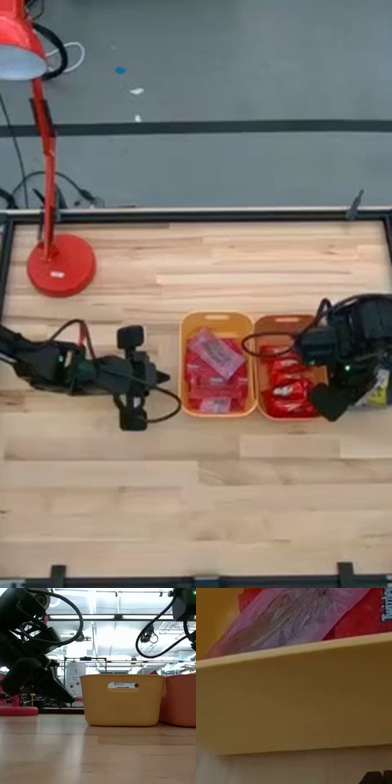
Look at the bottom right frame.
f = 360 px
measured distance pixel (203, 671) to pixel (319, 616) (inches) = 3.3
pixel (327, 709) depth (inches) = 4.8
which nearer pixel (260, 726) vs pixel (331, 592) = pixel (260, 726)
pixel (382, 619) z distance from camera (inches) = 6.3
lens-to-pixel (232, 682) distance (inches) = 4.4
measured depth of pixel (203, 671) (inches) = 4.2
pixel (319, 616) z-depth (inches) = 6.9
